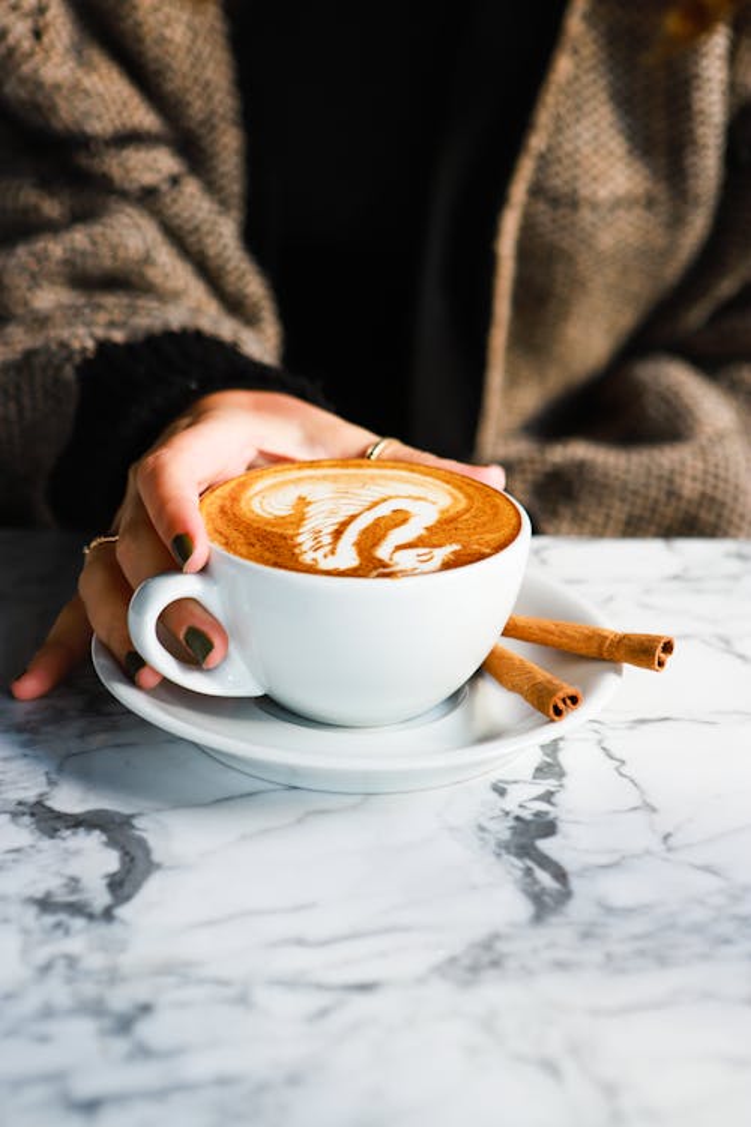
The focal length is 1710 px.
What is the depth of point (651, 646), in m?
0.529
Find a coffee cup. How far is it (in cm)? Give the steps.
Pixel: (347, 586)
Endpoints: (131, 622), (524, 559)
Size in the image = sqrt((524 - 131)^2 + (622 - 559)^2) = 398 px
Physical size: about 11.7 cm
Distance from the camera = focal length * physical size / size in the image = 1710 * 11.7 / 398 = 50.3 cm
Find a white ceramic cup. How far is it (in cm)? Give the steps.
Pixel: (338, 631)
Endpoints: (134, 640), (503, 625)
Size in the image = sqrt((503 - 134)^2 + (640 - 625)^2) = 369 px
Physical size: about 10.7 cm
Distance from the camera = focal length * physical size / size in the image = 1710 * 10.7 / 369 = 49.6 cm
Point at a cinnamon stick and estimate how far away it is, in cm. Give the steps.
Pixel: (594, 640)
Endpoints: (505, 625), (670, 654)
Size in the image = sqrt((670 - 505)^2 + (654 - 625)^2) = 168 px
Physical size: about 5.3 cm
Distance from the camera = focal length * physical size / size in the image = 1710 * 5.3 / 168 = 53.9 cm
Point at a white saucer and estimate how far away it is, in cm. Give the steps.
Pixel: (380, 749)
Endpoints: (123, 703), (610, 694)
Size in the image = sqrt((610 - 123)^2 + (703 - 694)^2) = 487 px
Physical size: about 14.4 cm
Distance from the camera = focal length * physical size / size in the image = 1710 * 14.4 / 487 = 50.6 cm
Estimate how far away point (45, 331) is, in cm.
79.9
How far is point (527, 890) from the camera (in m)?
0.465
